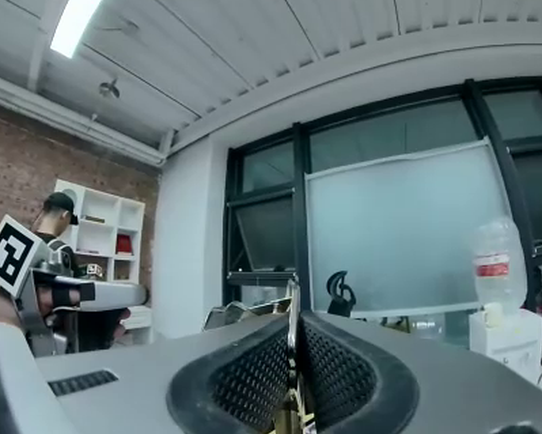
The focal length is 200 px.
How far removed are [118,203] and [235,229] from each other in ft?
4.446

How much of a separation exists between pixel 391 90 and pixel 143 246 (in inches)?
126.86

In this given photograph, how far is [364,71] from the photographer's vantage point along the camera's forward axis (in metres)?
1.330

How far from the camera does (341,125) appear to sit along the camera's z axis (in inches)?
72.92

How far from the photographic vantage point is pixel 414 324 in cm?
121.7

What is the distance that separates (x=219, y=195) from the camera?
226.5 cm

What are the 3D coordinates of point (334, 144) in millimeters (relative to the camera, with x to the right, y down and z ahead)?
(609, -707, 1868)

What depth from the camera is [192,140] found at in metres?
2.403

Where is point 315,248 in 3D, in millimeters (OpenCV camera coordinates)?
(380, 272, 1724)

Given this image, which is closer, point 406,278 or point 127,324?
point 406,278

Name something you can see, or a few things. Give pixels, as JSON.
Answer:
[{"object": "water bottle", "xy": [496, 253]}]

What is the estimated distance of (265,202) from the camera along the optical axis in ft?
6.753

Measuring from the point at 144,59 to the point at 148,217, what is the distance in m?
1.857

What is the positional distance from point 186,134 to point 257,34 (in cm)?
152.9

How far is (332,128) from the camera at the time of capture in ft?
6.251

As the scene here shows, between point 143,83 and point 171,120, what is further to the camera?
point 171,120

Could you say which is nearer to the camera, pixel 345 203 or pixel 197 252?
pixel 345 203

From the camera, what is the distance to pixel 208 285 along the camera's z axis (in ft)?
6.488
